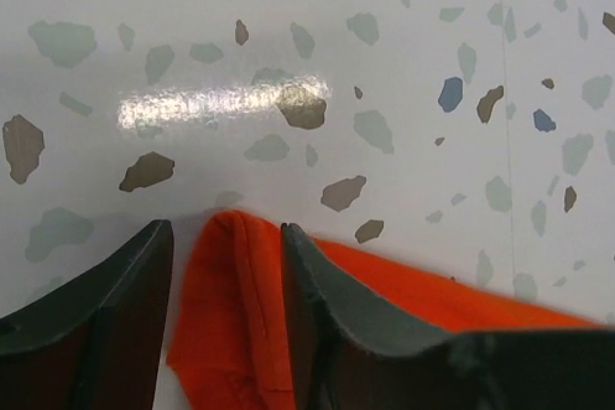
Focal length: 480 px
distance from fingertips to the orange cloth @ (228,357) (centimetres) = 5.3
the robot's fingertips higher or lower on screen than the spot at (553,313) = higher
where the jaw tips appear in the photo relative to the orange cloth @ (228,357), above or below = above
